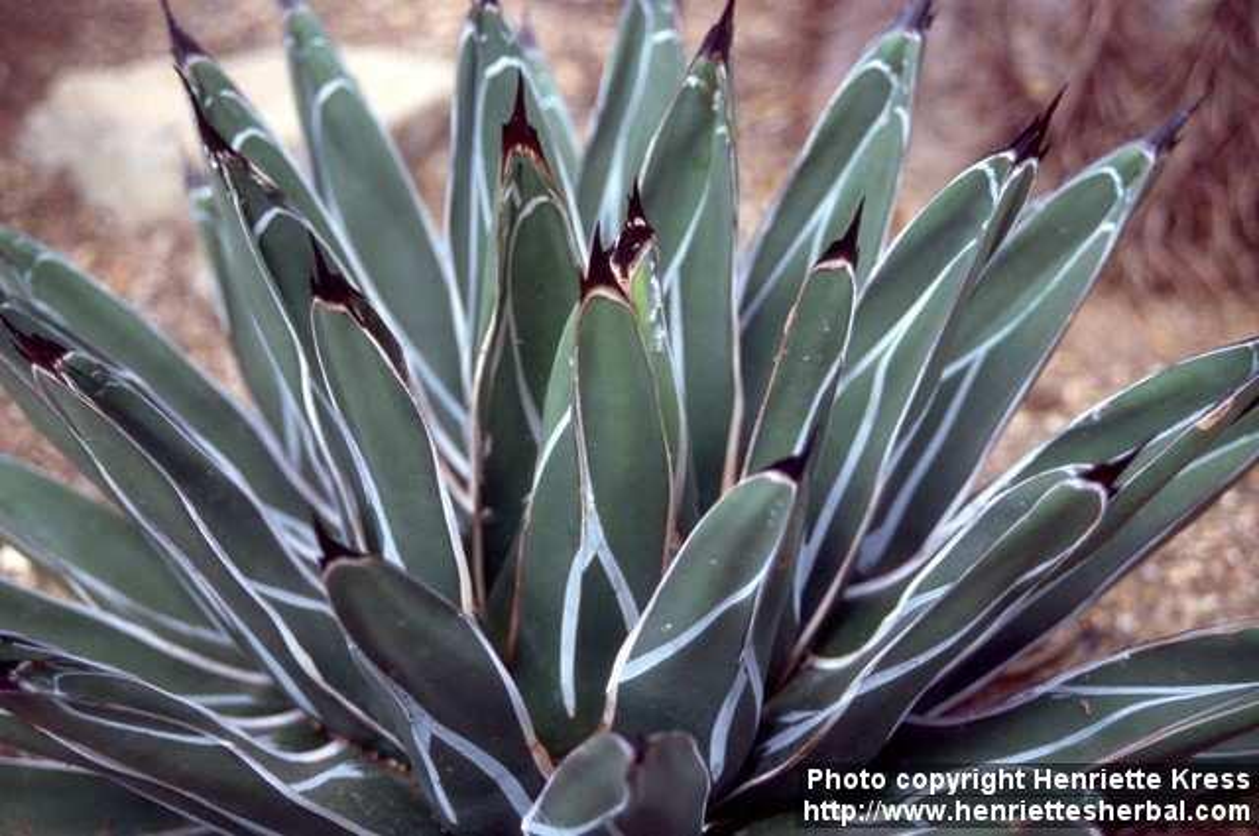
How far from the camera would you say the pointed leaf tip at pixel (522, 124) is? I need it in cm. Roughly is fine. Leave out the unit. 58
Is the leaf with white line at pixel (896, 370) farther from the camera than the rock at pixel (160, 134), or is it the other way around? rock
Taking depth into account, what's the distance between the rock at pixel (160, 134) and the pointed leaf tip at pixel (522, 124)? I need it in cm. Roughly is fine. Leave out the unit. 60
